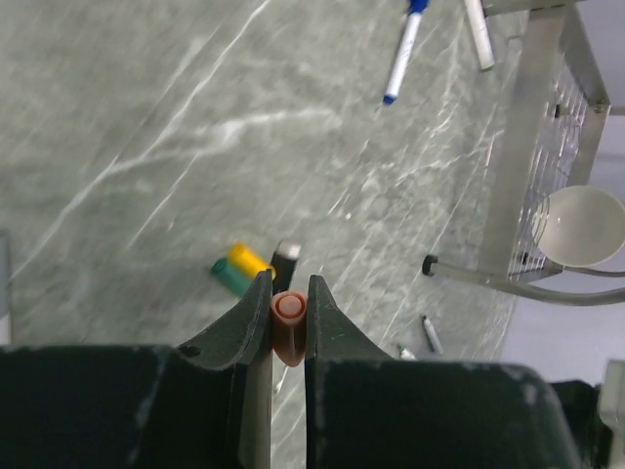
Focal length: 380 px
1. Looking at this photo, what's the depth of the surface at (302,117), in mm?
241
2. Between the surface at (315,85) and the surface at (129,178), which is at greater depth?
surface at (315,85)
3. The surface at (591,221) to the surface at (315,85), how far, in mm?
501
